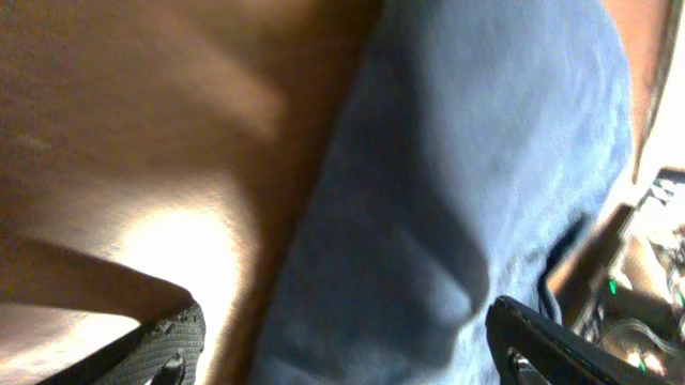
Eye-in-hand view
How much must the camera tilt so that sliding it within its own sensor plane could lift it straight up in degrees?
46
